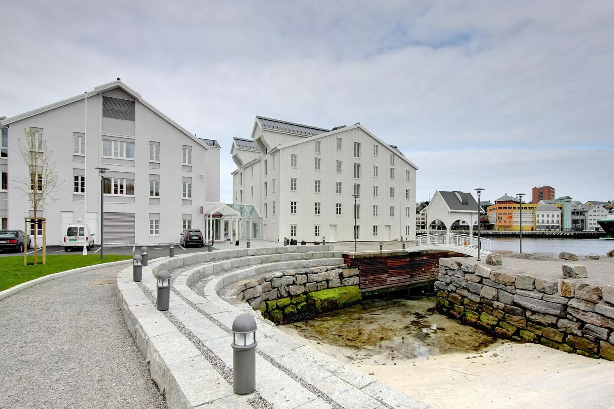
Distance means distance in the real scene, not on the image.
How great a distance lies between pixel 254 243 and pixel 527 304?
21897 millimetres

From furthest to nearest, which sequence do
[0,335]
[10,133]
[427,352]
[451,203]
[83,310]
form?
1. [451,203]
2. [10,133]
3. [427,352]
4. [83,310]
5. [0,335]

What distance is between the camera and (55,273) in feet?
35.2

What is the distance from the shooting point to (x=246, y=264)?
15.5 m

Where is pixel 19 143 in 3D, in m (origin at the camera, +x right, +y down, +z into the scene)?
(-21.32, -4.54, 22.98)

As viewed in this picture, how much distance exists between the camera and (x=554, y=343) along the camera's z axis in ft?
34.2

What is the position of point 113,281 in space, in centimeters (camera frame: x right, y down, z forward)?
(-630, 250, 1008)

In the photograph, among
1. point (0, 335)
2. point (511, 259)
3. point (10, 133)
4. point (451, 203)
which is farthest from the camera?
point (451, 203)

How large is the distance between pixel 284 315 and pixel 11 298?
9671mm

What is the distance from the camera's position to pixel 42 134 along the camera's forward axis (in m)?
24.3

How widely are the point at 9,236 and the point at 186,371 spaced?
914 inches

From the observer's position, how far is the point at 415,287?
2175cm

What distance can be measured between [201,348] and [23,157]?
82.6 ft

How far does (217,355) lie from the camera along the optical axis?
12.8ft

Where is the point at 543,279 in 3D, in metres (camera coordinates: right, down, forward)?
(8.61, 2.74, 11.29)

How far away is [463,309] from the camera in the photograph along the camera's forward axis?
589 inches

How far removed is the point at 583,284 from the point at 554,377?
370cm

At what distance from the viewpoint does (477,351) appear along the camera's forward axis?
34.3 ft

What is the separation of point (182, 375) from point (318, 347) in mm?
7642

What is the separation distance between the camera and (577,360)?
9.19m

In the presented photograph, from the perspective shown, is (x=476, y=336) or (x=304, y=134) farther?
(x=304, y=134)

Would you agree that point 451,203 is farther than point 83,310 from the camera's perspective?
Yes

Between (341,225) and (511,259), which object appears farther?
(341,225)
